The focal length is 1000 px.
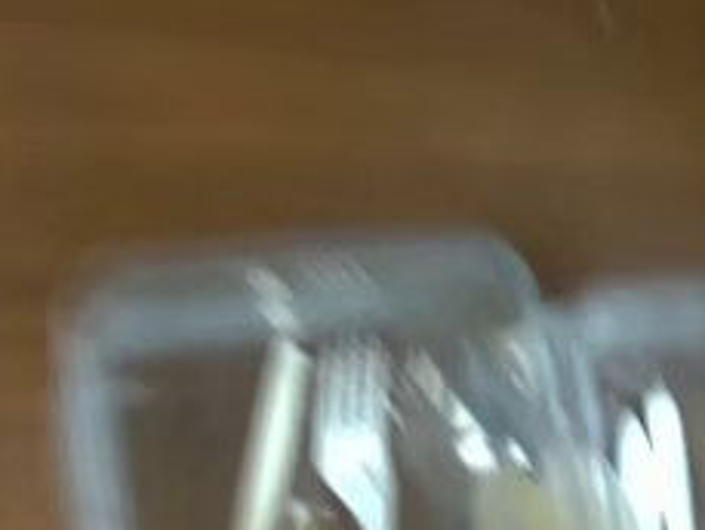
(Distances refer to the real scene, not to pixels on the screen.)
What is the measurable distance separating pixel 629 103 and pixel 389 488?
21.9 cm

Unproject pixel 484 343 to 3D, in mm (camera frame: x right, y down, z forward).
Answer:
(53, 31, 393)

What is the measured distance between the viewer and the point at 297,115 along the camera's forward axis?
38.7cm

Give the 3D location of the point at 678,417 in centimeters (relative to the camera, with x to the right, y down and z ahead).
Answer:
(14.3, 6.7, 42.4)

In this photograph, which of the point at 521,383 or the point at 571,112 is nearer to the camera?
the point at 521,383

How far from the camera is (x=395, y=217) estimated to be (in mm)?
393

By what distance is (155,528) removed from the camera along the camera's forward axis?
32.4 centimetres

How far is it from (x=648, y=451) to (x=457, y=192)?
5.35 inches

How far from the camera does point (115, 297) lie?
1.116 feet

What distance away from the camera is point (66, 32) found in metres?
0.36

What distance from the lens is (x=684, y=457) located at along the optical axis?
0.42m

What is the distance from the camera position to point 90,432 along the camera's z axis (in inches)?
12.78

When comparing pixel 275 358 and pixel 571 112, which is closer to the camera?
pixel 275 358

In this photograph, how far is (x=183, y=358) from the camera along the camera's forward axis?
34.3 cm

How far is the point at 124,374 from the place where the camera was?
334 mm

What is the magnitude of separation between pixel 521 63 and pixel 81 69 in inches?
7.37

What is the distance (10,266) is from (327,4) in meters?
0.16

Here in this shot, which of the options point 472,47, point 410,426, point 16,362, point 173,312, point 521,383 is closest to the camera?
point 16,362

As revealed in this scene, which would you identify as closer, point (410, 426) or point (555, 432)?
point (410, 426)

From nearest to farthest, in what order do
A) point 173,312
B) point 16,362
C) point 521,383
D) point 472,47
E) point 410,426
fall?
point 16,362 → point 173,312 → point 410,426 → point 521,383 → point 472,47

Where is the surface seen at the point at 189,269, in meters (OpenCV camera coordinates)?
(-0.055, 0.002, 0.353)

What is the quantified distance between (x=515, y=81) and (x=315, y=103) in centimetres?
9.7
